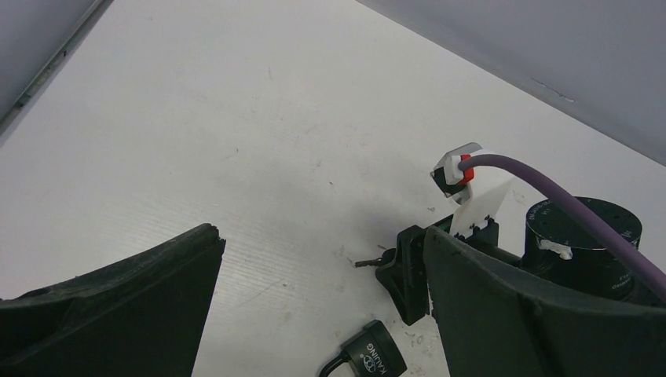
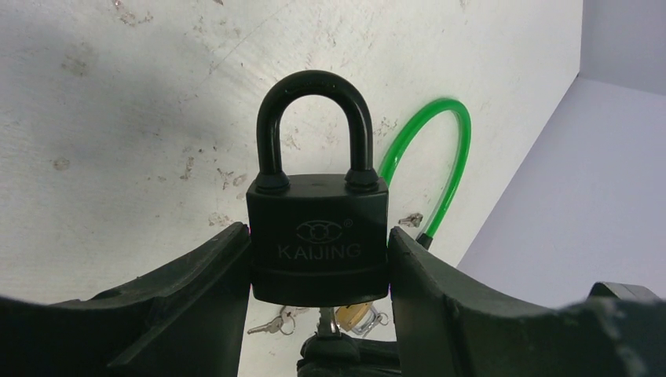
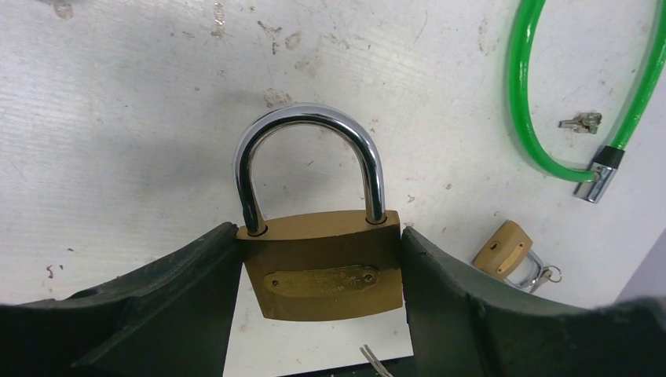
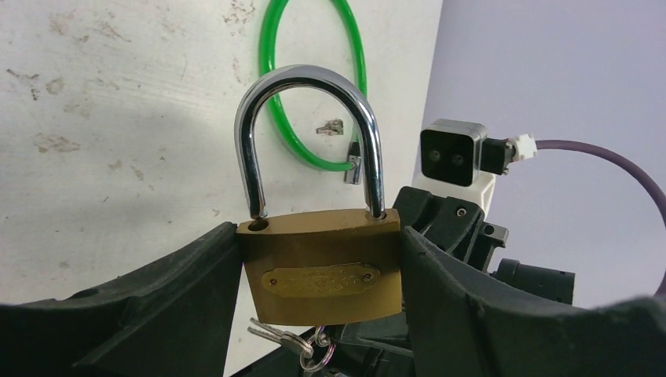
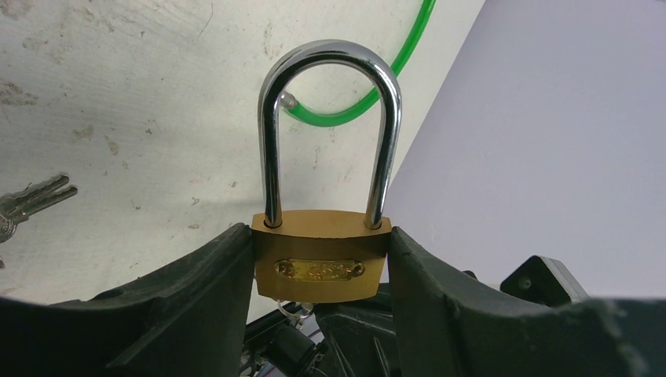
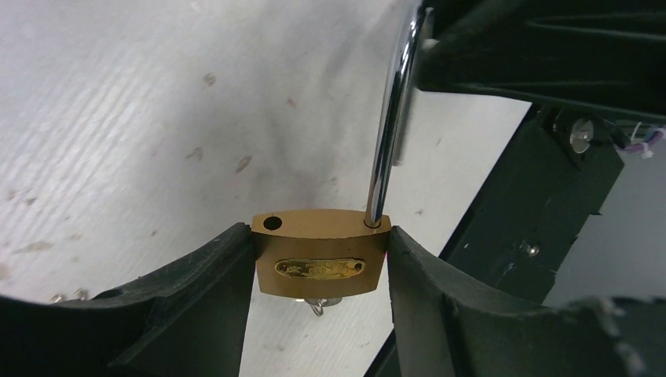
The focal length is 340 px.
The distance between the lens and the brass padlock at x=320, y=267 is 14cm.
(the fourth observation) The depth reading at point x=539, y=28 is 67cm.
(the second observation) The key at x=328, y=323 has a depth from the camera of 17cm.
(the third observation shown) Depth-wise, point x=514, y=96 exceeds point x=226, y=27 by 9cm.
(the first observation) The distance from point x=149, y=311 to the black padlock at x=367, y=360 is 29cm.
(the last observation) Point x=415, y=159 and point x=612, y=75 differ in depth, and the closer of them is point x=612, y=75.
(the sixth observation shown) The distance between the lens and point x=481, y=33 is 10cm.
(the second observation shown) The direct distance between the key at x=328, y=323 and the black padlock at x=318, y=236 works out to 6cm.
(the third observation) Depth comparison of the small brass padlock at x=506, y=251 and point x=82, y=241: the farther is the small brass padlock at x=506, y=251.
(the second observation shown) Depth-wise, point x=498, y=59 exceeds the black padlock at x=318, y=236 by 29cm.
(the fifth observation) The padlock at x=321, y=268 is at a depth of 13cm.
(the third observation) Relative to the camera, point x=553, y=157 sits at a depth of 32cm.
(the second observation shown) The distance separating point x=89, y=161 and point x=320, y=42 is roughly 15cm.
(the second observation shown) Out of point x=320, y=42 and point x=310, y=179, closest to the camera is point x=310, y=179.
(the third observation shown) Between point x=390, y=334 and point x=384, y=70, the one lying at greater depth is point x=390, y=334.
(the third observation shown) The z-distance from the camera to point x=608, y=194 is 40cm.
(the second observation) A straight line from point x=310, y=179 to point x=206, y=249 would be 5cm long.
